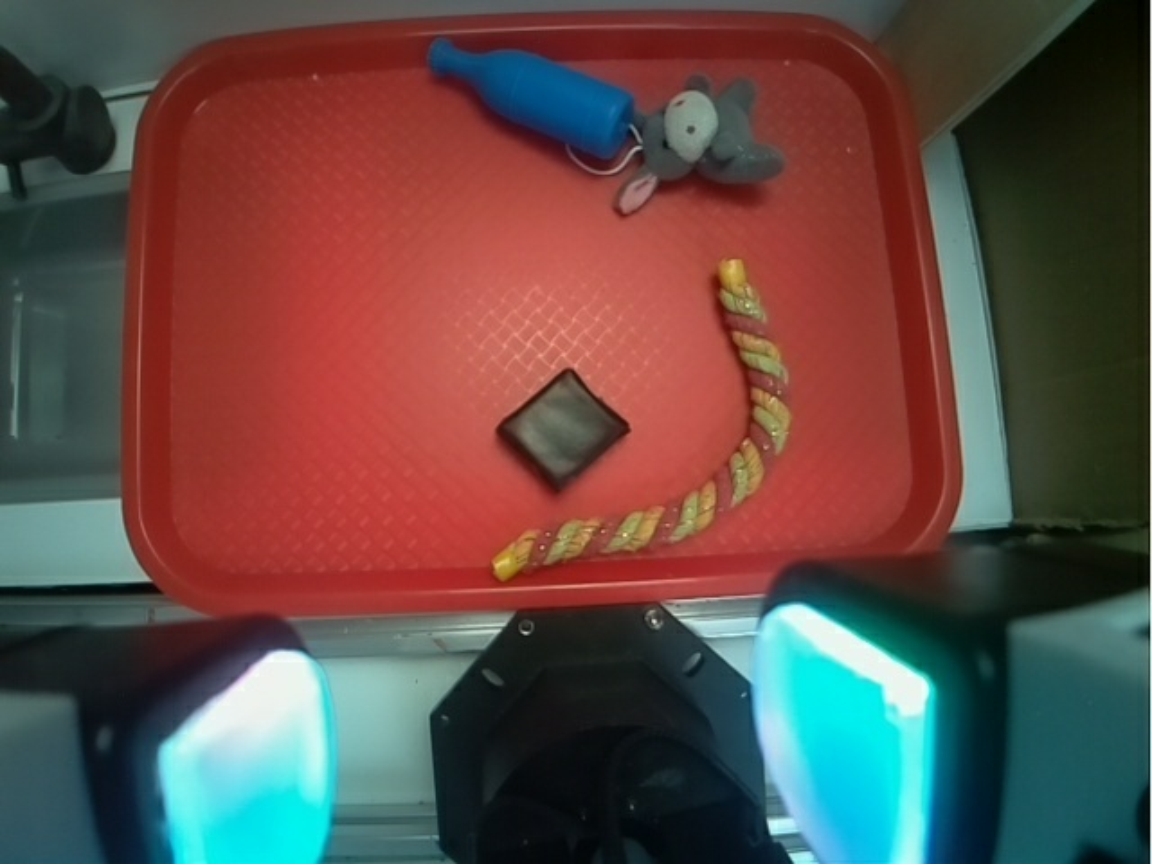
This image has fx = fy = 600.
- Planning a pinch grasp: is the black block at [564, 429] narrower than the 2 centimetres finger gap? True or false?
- false
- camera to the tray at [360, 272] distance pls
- 28.9 centimetres
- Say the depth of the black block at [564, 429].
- 26.5 centimetres
